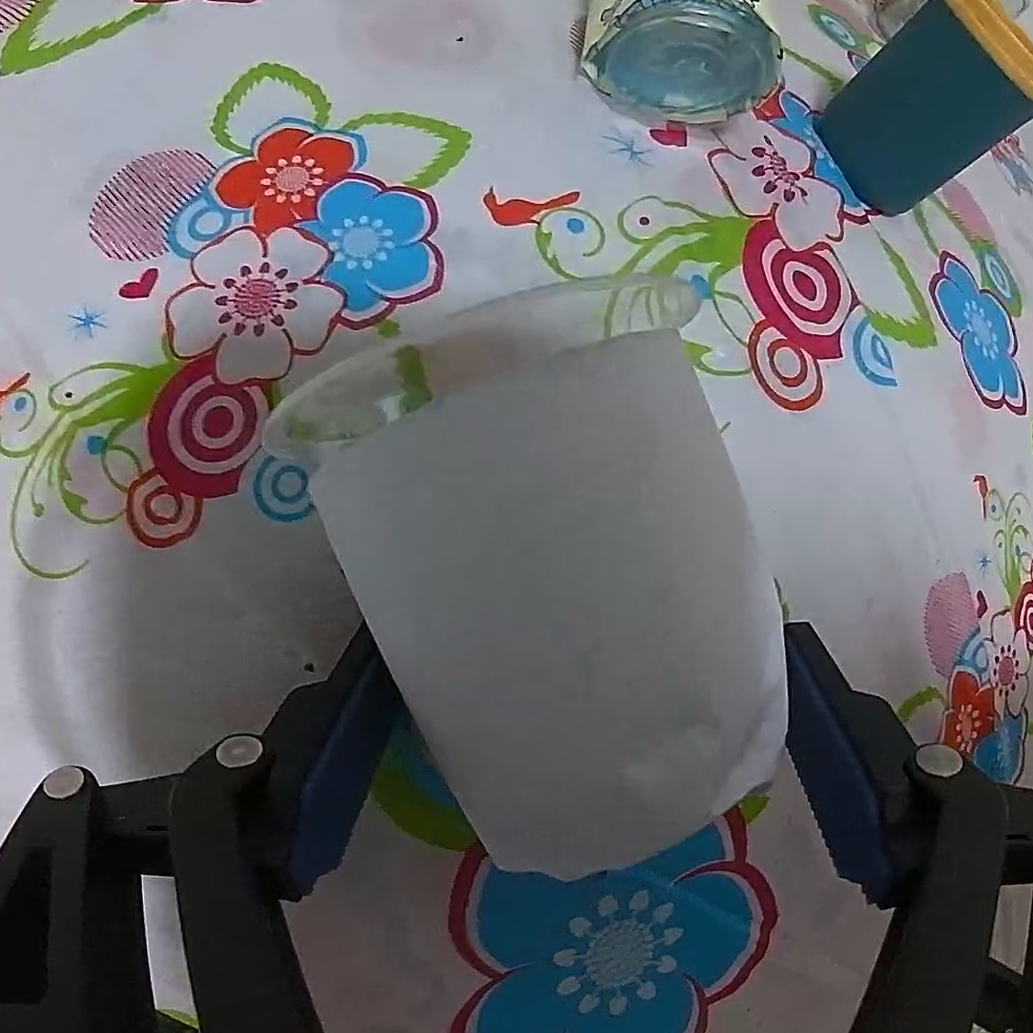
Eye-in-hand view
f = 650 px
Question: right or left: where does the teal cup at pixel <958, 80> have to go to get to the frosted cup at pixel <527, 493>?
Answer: left

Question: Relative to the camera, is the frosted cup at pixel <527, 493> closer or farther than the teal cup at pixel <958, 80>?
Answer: closer

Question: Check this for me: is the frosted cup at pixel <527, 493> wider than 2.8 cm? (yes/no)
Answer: yes

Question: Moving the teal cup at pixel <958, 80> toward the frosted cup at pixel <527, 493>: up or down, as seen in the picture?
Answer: down

